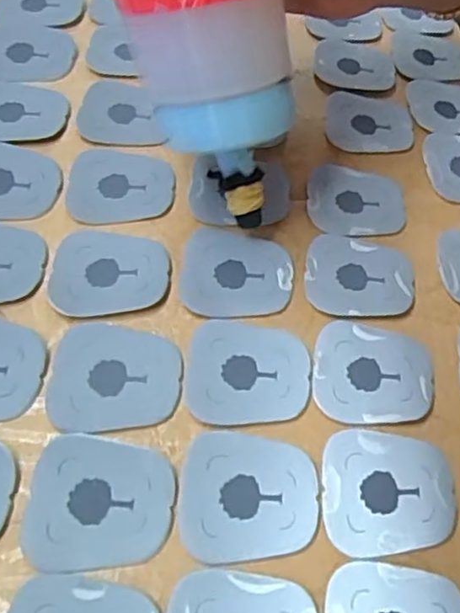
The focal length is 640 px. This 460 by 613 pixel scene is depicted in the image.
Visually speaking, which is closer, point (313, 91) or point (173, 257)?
point (173, 257)

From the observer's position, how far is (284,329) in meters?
0.22

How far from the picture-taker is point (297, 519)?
18.8cm

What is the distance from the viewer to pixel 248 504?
0.19 meters

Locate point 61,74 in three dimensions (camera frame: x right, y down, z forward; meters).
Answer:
(-0.071, -0.099, 0.268)

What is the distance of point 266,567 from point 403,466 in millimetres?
49

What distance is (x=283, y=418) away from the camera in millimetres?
201

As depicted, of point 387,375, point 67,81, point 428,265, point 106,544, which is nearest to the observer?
point 106,544

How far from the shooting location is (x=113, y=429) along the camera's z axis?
197 mm

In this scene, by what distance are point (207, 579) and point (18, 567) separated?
4.9cm

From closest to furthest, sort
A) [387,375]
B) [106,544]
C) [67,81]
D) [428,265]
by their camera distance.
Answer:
[106,544] < [387,375] < [428,265] < [67,81]

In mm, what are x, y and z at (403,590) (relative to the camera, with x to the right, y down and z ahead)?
(47, 75, 180)

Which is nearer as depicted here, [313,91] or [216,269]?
[216,269]

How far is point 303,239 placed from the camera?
0.776ft

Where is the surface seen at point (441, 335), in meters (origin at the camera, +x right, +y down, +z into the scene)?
(0.074, 0.010, 0.221)

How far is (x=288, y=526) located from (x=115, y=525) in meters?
0.05

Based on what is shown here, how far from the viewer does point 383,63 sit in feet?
0.94

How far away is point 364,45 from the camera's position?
29.6 cm

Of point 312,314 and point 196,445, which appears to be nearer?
point 196,445

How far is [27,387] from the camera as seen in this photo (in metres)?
0.20

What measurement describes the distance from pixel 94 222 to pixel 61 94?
6.6 centimetres

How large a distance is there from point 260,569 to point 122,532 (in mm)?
38

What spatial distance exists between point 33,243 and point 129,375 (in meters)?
0.06
